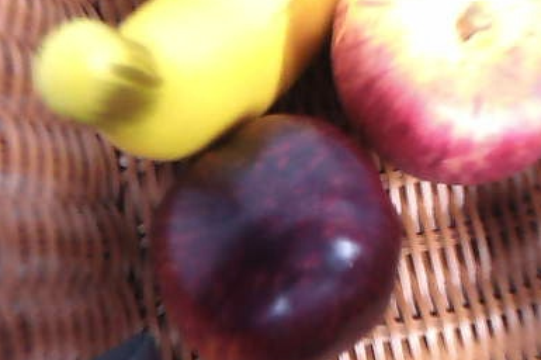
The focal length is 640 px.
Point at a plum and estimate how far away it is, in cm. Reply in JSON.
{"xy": [276, 242], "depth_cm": 13.2}
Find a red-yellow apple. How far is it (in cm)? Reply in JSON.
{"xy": [470, 30], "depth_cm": 14.8}
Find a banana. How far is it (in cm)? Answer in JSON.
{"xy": [224, 16], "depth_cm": 14.9}
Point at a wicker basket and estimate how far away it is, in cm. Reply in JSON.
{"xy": [512, 321], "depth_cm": 19.7}
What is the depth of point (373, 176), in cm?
14.9
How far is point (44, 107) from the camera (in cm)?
17.0
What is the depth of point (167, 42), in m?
0.135
